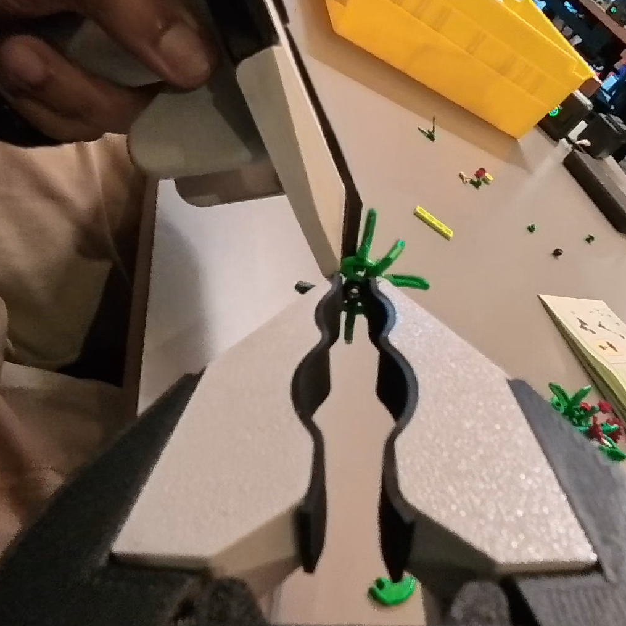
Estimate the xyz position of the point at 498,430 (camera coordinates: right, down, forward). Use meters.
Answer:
(0.031, 0.020, 0.080)

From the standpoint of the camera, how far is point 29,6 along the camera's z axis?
0.532 ft

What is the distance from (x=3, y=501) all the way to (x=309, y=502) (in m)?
0.147

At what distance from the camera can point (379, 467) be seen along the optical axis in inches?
7.79

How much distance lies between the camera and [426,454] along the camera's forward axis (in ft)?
0.251

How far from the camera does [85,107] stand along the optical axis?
180 mm

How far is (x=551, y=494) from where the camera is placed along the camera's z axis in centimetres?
6.8

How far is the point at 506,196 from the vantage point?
0.459 metres

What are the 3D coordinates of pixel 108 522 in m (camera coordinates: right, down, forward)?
(-0.027, 0.029, 0.070)

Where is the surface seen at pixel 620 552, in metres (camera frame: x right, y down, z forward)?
(0.040, 0.031, 0.060)

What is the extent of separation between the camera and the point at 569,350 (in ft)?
1.107

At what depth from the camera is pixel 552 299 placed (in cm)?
37.1

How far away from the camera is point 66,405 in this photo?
21.8 centimetres

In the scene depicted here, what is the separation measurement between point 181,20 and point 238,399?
0.397 ft
